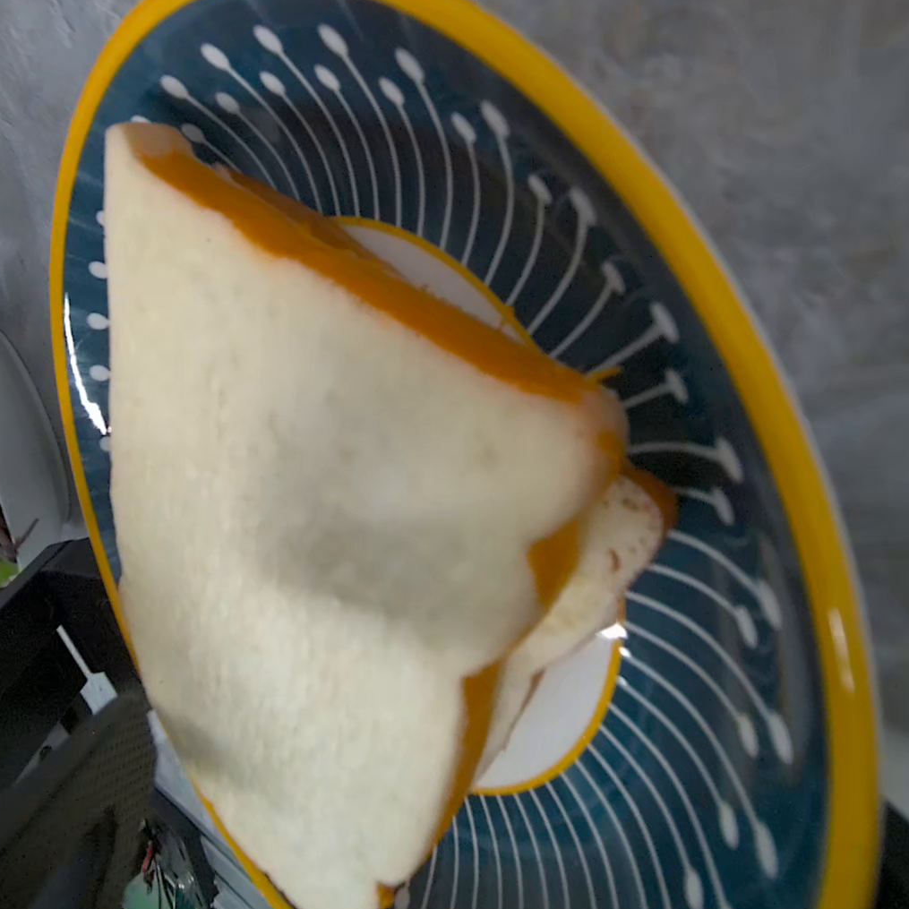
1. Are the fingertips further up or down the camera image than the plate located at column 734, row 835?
Up
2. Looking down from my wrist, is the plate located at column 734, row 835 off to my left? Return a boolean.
False
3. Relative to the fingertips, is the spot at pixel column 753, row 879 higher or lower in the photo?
Lower
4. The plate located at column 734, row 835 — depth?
8.8 cm
